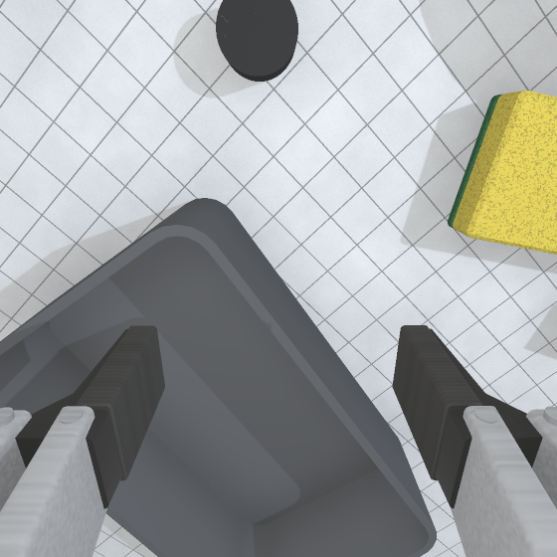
Measured in 3D, the distance from the bin seen at (228, 404) to the surface at (33, 336) is 4.9 inches.
Seen from the camera, the cap seen at (258, 36) lies at a depth of 6.6 inches.
Of the surface at (76, 252) and the bin seen at (228, 404), the camera is farther from the bin seen at (228, 404).
The z-distance from the camera to the surface at (187, 4) is 7.1 inches.
Looking at the surface at (357, 286) and the surface at (367, 136), the one further back is the surface at (357, 286).
The direct distance between the cap seen at (258, 36) and the surface at (76, 252) works out to 6.0 inches.
